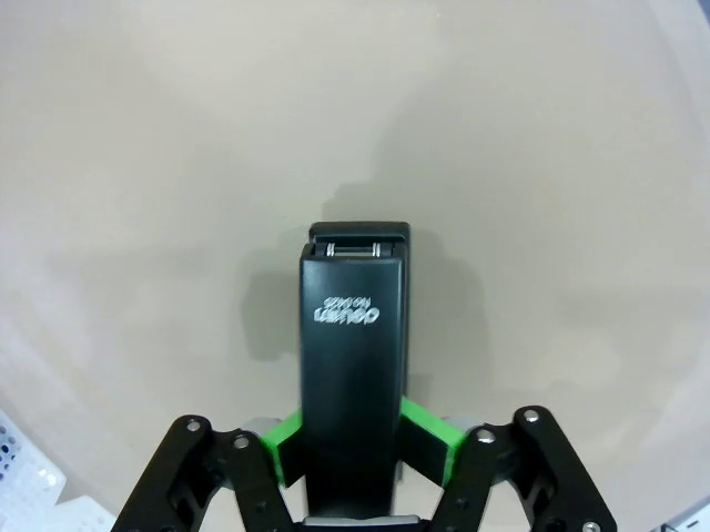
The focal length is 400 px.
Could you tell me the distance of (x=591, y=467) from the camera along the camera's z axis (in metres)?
0.190

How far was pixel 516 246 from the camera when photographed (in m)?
0.140

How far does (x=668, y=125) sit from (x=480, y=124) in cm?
7.9

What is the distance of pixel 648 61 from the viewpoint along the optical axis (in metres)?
0.103

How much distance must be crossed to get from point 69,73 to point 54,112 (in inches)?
0.74

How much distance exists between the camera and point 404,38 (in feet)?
0.370

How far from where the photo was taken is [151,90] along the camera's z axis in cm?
12.4

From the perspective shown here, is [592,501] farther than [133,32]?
No

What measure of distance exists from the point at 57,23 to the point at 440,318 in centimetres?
20.6

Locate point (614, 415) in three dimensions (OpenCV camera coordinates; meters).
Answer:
(0.135, 0.073, 0.171)

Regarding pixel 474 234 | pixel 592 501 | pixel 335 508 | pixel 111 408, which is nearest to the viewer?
pixel 592 501

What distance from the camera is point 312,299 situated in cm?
10.3

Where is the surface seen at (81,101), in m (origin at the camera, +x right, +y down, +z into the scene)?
(-0.112, -0.071, 0.126)

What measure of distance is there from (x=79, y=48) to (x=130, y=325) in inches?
5.04

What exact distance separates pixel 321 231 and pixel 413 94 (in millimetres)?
55

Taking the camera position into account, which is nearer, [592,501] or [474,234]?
[592,501]

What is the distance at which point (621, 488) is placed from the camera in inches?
7.85

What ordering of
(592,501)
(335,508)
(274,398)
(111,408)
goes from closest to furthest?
(592,501), (335,508), (274,398), (111,408)

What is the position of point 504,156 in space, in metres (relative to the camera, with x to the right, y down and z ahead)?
(0.050, -0.040, 0.127)

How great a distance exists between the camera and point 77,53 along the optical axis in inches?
4.61

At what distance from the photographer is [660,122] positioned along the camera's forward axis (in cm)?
11.2

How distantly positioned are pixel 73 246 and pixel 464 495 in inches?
7.25

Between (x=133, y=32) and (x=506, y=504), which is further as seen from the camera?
(x=506, y=504)
